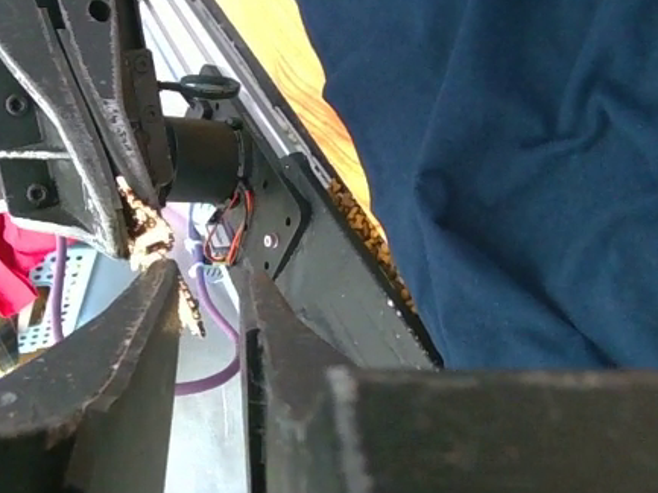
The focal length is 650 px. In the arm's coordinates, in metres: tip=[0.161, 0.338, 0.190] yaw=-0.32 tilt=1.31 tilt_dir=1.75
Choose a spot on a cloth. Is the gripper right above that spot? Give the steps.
Cloth: pixel (593, 0)
Spot straight below the gripper: (642, 275)
Offset right in the picture ~ -0.008 m
Offset up in the picture ~ 0.106 m
Picture right, in the arm's axes = (cos(yaw), sin(yaw)) = (cos(-0.32), sin(-0.32)) = (0.949, -0.315)
Picture up, in the arm's axes = (-sin(yaw), cos(yaw)) = (0.315, 0.949)
Move = offset right * picture right + offset up * picture up = -0.008 * (0.949, -0.315) + 0.106 * (0.315, 0.949) = (0.026, 0.103) m
Target = tip + move = (0.161, 0.338) + (0.026, 0.103) = (0.187, 0.441) m
Distance to move = sqrt(0.026**2 + 0.103**2) = 0.106 m
Lined up (within 0.02 m)? 0.106 >= 0.02, so no
